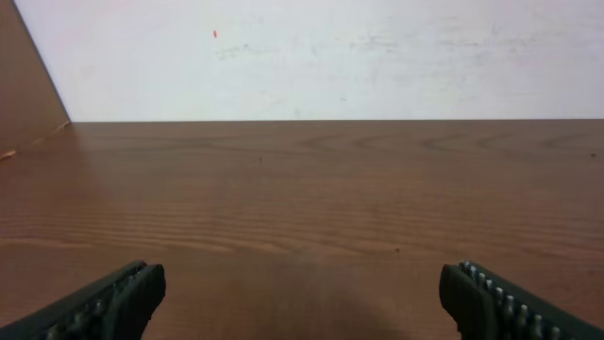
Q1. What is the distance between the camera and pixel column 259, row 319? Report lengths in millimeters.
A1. 263 mm or so.

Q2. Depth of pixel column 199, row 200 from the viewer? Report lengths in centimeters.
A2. I'd estimate 40.9 cm.

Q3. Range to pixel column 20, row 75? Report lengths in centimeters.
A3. The depth is 56.0 cm.

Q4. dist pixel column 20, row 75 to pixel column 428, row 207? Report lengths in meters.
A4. About 0.736 m apart.

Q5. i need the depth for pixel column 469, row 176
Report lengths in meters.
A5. The camera is 0.433 m from pixel column 469, row 176.

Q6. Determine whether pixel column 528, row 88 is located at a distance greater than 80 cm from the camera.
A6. No

